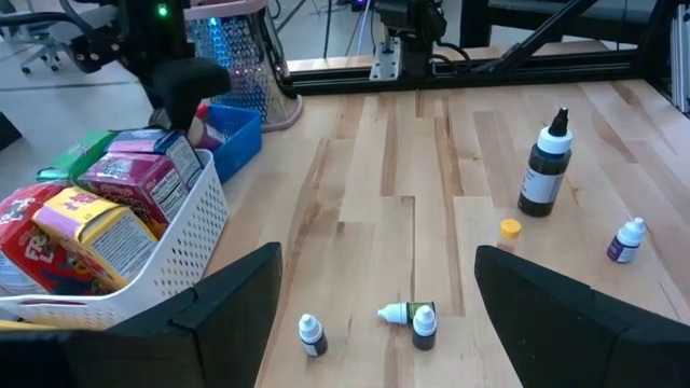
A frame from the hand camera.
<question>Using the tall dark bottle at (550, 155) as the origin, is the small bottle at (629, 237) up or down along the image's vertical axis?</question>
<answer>down</answer>
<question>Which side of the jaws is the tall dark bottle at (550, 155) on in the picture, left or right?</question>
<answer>right</answer>
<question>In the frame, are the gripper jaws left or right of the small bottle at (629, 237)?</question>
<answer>left</answer>
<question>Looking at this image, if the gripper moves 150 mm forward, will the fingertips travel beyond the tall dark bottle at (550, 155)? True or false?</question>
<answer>false</answer>
